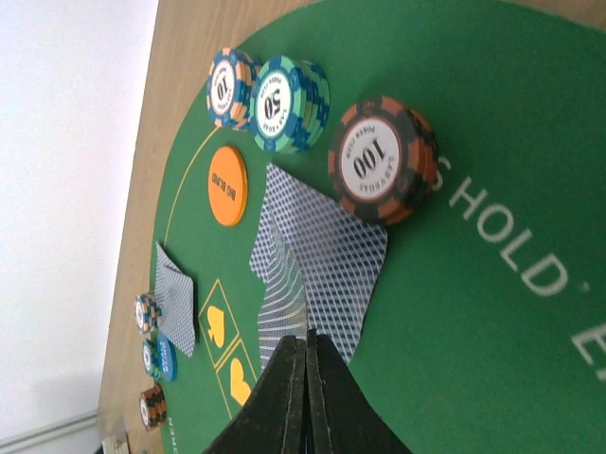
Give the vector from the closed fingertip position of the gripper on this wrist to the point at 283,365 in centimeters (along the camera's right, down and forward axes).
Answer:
(-0.5, -0.6, -2.2)

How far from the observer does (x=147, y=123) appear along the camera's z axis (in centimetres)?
38.1

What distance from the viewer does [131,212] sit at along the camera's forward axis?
1.503ft

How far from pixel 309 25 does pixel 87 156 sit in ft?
1.173

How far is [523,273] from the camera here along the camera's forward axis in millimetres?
98

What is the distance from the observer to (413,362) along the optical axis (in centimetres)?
12.8

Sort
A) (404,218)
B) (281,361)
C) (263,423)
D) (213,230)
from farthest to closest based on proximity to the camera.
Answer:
(213,230), (404,218), (281,361), (263,423)

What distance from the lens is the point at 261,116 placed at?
0.166 meters

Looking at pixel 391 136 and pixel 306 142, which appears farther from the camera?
pixel 306 142

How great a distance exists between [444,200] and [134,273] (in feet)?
1.435

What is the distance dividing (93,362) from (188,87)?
659mm

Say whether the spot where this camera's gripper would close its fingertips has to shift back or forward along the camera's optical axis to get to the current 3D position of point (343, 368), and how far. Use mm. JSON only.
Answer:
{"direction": "back", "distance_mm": 23}

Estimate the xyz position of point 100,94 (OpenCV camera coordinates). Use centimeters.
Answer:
(-21.1, -13.9, 38.0)

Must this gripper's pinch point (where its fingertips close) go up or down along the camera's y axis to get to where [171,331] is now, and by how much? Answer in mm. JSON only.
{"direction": "down", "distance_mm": 57}

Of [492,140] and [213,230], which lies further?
[213,230]

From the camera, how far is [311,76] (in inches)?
5.89

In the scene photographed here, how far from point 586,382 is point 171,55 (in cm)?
33.8

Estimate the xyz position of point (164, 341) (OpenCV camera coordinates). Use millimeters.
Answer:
(-135, 109, 355)

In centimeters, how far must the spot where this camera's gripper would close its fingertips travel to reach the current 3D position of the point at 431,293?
5.0

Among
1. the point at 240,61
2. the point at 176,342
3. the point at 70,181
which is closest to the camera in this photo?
the point at 240,61

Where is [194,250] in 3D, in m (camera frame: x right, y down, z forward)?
(-0.085, 0.017, 0.288)

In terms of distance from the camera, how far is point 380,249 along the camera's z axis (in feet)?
0.443

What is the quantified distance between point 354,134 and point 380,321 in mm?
69

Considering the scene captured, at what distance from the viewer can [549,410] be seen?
0.095 meters

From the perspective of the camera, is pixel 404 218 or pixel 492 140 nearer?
pixel 492 140

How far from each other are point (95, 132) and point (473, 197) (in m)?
0.419

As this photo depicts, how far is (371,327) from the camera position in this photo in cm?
14.3
